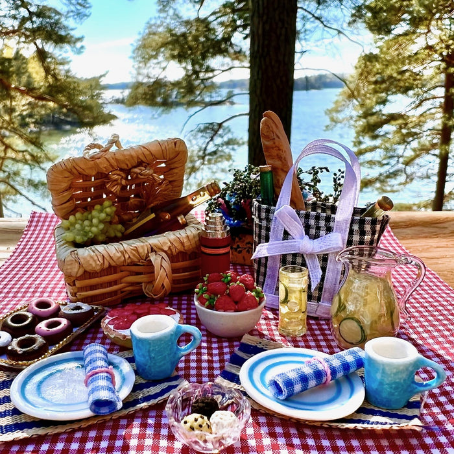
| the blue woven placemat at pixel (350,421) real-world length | 41 millimeters |
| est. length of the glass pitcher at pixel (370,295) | 24 millimeters |
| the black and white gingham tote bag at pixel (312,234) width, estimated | 33 millimeters |
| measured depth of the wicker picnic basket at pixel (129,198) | 213 millimeters |
